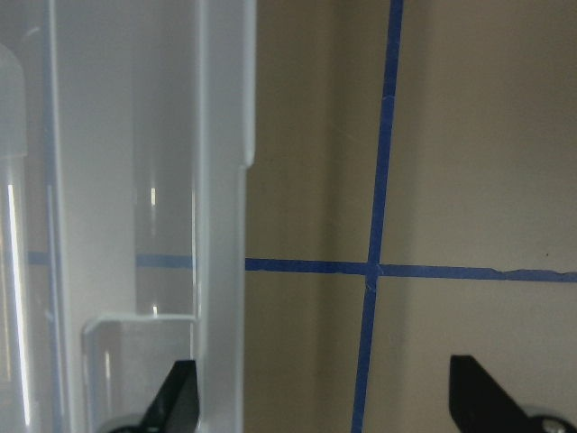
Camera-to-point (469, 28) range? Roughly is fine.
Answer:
318 millimeters.
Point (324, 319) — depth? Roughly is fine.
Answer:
344 millimeters.
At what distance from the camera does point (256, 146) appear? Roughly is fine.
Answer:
318 millimeters.
